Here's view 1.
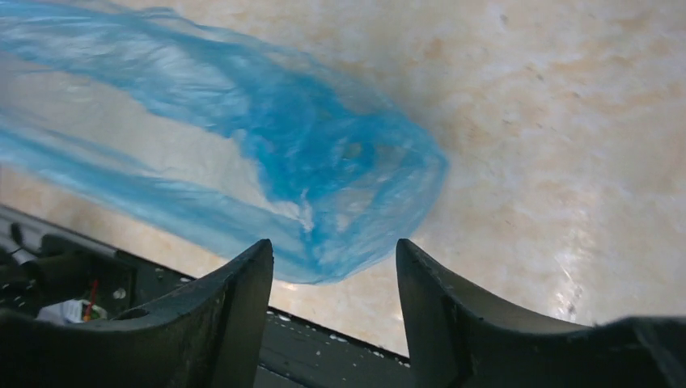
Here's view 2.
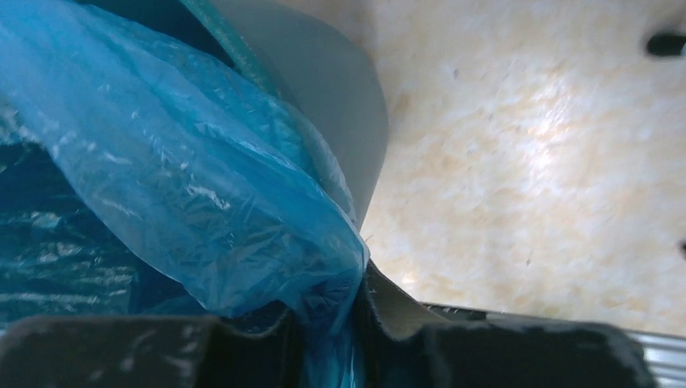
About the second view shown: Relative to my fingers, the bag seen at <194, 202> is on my left.
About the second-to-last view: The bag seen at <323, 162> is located 19.7 centimetres from the end effector's fingertips.
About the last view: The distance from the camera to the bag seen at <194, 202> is 10.9 centimetres.
